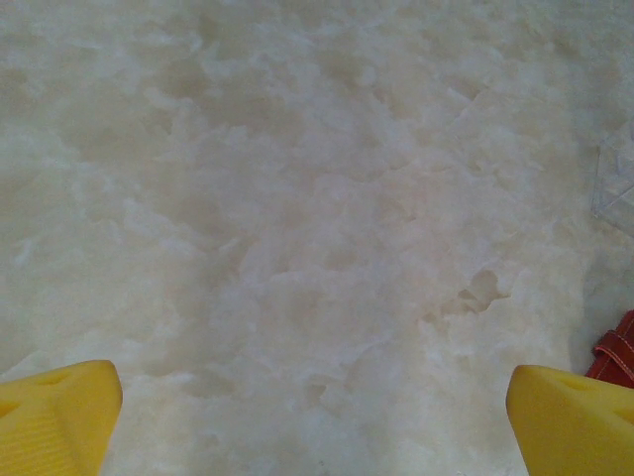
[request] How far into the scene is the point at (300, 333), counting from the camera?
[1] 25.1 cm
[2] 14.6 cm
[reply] [1]
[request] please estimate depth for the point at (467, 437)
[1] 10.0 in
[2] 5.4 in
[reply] [1]
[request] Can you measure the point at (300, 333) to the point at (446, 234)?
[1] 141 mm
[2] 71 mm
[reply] [1]
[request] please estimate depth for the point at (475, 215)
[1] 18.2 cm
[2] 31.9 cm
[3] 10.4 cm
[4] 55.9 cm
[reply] [2]
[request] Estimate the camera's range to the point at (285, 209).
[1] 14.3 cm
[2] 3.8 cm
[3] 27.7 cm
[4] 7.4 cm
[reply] [3]
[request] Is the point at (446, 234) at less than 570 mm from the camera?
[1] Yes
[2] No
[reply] [1]
